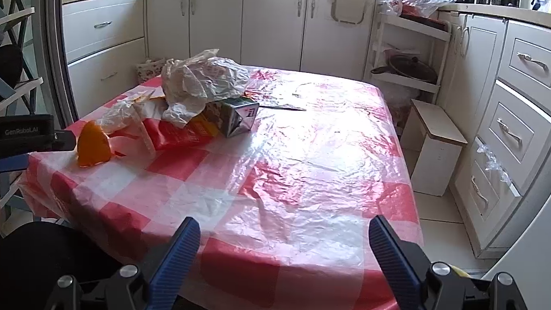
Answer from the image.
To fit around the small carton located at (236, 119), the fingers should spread 0.060 metres.
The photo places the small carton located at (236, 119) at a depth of 0.288 metres.
